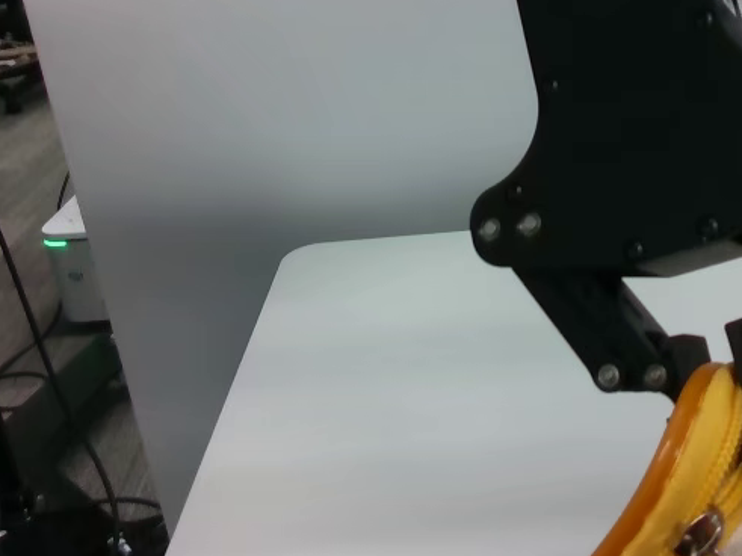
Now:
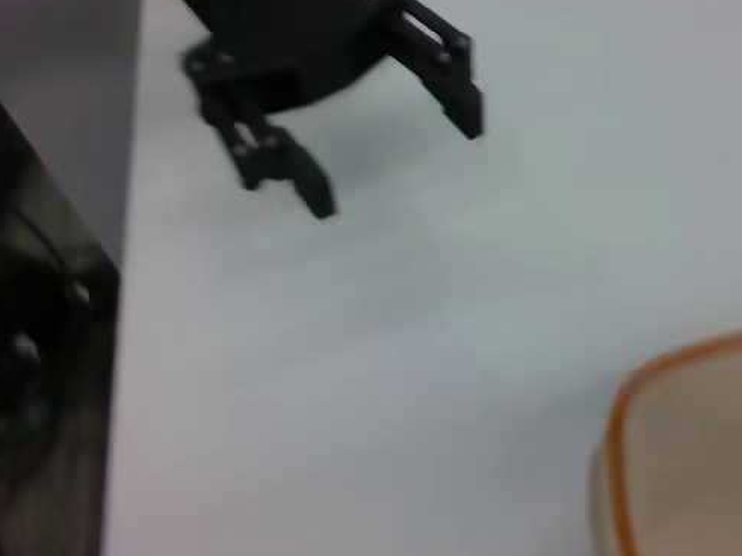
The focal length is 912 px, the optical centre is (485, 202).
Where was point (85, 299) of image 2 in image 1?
[125, 553]
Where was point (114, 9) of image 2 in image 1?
[244, 268]
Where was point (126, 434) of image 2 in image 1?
out of view
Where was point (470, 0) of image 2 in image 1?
hidden
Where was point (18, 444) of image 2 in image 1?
out of view
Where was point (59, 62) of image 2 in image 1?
[179, 307]
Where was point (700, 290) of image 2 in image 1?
out of view
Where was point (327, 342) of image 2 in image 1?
out of view
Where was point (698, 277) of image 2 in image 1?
out of view
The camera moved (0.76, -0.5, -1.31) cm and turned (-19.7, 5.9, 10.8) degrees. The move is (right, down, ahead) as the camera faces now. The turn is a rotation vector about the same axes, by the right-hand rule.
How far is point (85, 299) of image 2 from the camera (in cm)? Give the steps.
Match in image 1: (125, 553)
Lens distortion: small
Without the rotation = (125, 553) rotated by (19.7, -5.9, -10.8) degrees = (88, 298)
Disparity in x = 88 − 85 = 3 px, too small to triangulate
Depth by eye ≈ 130.8 cm
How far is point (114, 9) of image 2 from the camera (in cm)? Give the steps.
Match in image 1: (244, 268)
Lens distortion: small
Without the rotation = (244, 268) rotated by (19.7, -5.9, -10.8) degrees = (119, 4)
Disparity in x = 119 − 114 = 5 px, too small to triangulate
Depth by eye ≈ 75.2 cm
